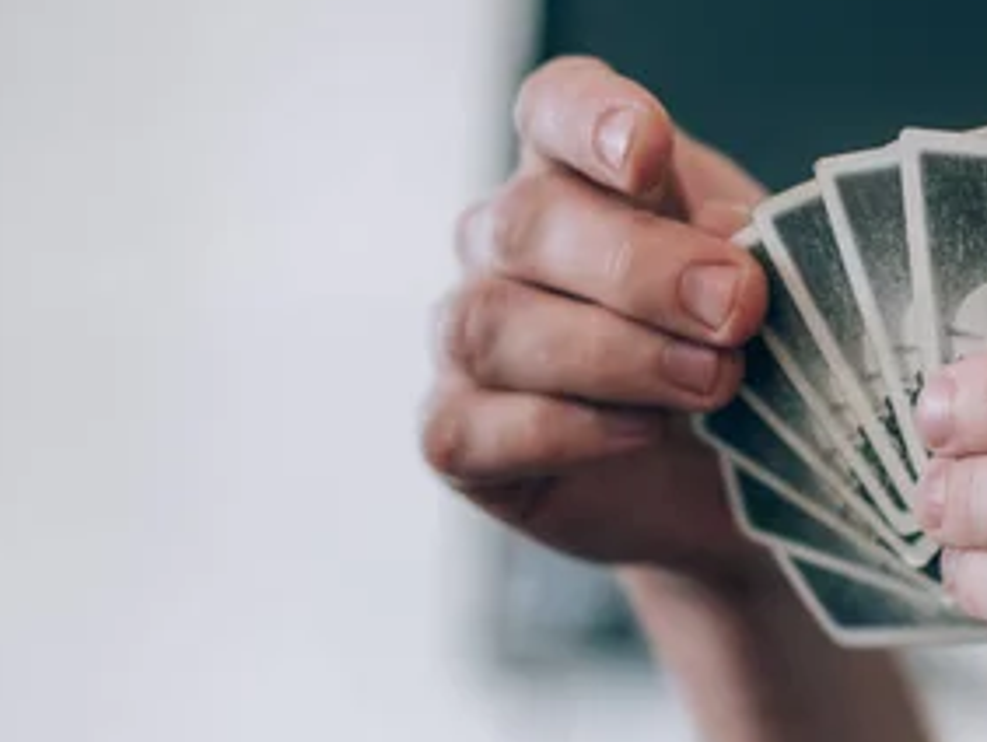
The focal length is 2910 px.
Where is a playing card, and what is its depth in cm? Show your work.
Position in the image: (883, 274)
Endpoints: (869, 152), (918, 467)
Size in pixels = √((918 - 869)² + (467 - 152)²) = 319 px
Physical size ≈ 7.2 cm
Distance from the camera = focal length × physical size / size in pixels = 2910 × 7.2 / 319 = 65.7 cm
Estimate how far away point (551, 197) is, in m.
0.69
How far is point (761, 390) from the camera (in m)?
0.69
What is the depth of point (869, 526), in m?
0.68
